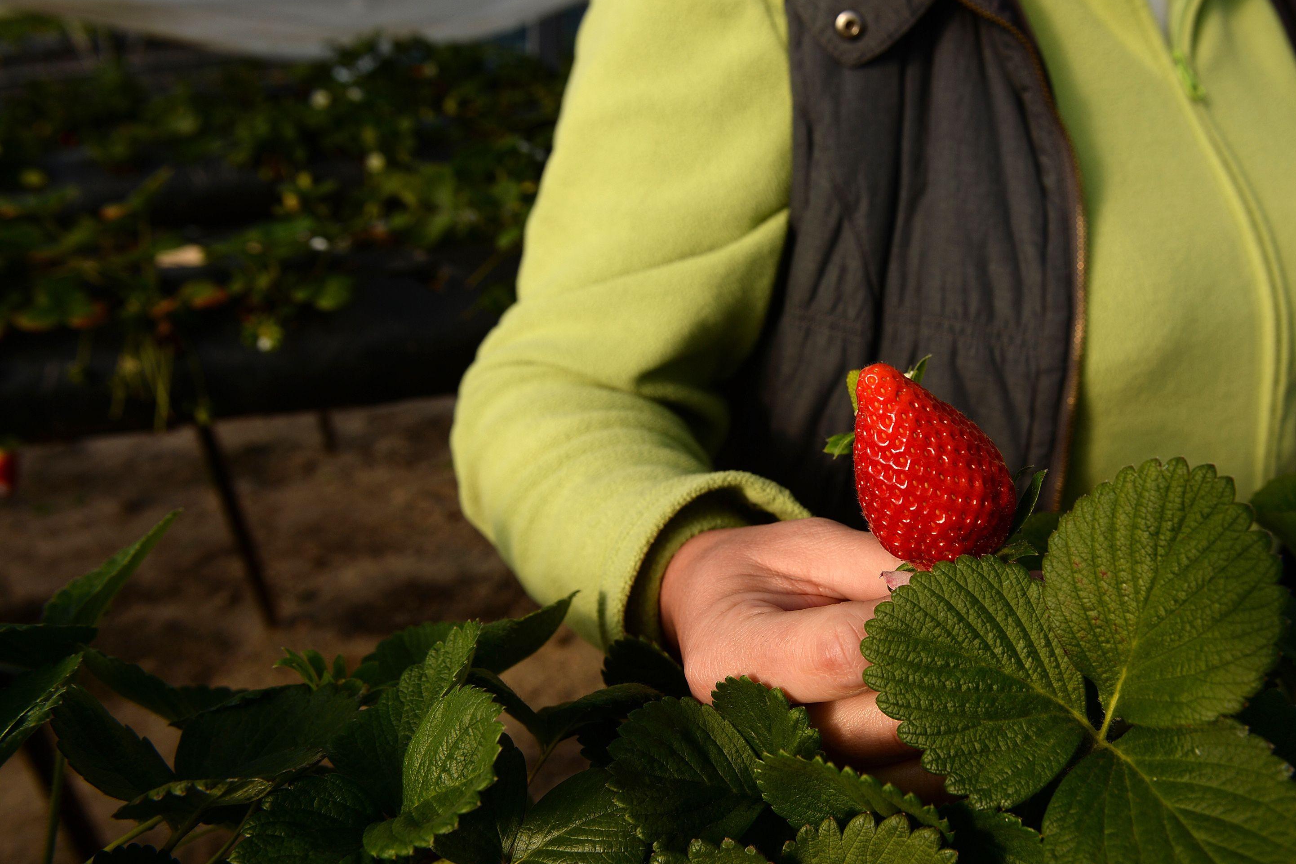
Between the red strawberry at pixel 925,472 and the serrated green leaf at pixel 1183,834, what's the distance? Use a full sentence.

The distance separating the red strawberry at pixel 925,472 and the serrated green leaf at pixel 1183,834 is roughly 0.103 m.

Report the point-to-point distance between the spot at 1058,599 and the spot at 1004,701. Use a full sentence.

The spot at 1058,599 and the spot at 1004,701 sit about 0.026 m from each other.

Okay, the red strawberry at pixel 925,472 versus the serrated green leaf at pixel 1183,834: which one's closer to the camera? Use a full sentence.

The nearer to the camera, of the red strawberry at pixel 925,472 and the serrated green leaf at pixel 1183,834, is the serrated green leaf.

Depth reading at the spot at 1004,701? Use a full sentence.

The distance from the camera to the spot at 1004,701 comes out to 0.278 m.

